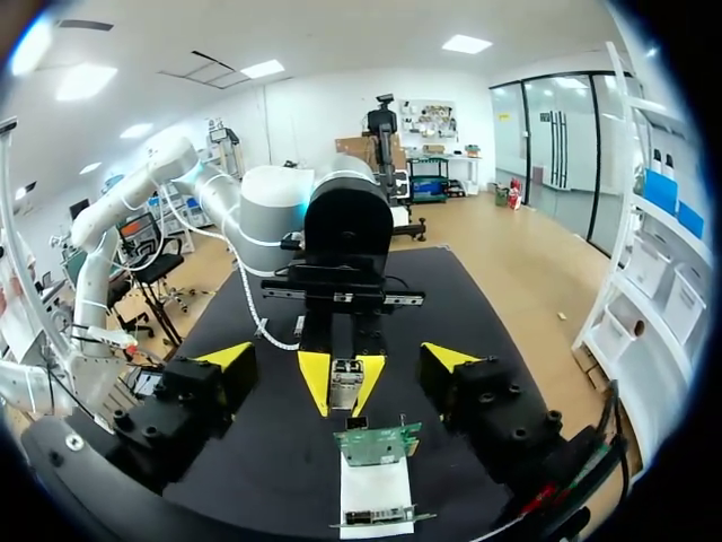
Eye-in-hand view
### is the surface at column 380, row 127 closer than 3 metres to the camera
yes

### is the surface at column 501, row 204 closer than 6 metres to the camera
yes

### is the surface at column 307, row 421 closer than 0.1 metres to the camera
no

